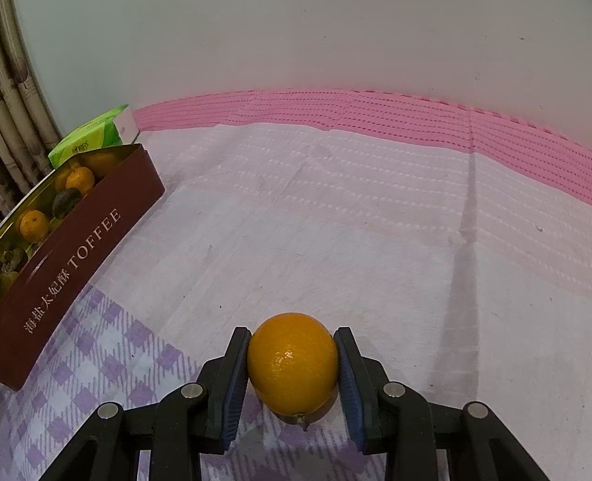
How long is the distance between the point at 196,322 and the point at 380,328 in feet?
0.310

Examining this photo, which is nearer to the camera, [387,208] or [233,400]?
[233,400]

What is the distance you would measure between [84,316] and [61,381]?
0.050m

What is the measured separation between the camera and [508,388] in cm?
9.0

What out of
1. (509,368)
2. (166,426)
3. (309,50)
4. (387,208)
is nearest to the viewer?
(166,426)

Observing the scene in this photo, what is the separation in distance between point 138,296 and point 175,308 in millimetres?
33

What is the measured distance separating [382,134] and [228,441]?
0.277m

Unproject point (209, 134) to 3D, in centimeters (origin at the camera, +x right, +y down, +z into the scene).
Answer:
(-10.5, -13.2, 32.6)

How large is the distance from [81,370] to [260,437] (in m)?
0.119

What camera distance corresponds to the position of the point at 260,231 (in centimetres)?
18.5

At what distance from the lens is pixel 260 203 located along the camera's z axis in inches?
8.11

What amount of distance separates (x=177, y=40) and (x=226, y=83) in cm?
14.4

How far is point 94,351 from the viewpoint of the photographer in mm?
133

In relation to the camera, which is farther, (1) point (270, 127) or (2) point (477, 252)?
(1) point (270, 127)

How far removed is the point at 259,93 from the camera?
0.416 m

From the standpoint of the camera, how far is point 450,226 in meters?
0.164

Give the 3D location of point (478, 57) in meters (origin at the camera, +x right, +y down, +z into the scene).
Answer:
(0.230, -0.239, 0.254)

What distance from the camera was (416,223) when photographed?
0.560ft

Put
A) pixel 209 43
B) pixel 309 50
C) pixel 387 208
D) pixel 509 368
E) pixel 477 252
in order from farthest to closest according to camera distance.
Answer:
pixel 209 43 → pixel 309 50 → pixel 387 208 → pixel 477 252 → pixel 509 368

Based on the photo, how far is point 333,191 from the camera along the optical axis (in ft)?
0.671

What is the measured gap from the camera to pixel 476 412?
0.193 feet

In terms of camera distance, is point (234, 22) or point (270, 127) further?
point (234, 22)

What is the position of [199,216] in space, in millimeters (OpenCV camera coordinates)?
(-72, -19, 208)
